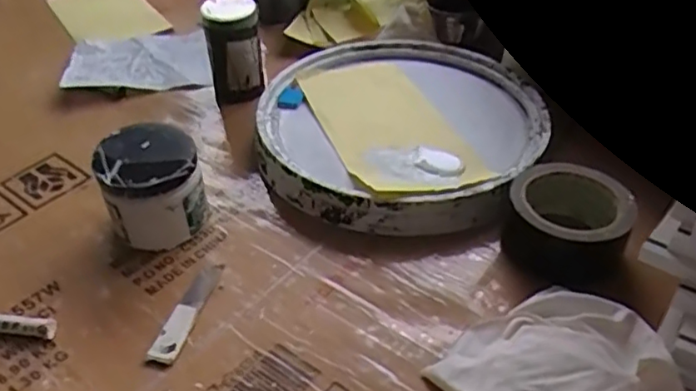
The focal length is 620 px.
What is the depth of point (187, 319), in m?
0.478
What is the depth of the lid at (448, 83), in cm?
63.6
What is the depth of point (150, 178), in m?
0.502
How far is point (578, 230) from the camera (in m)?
0.492
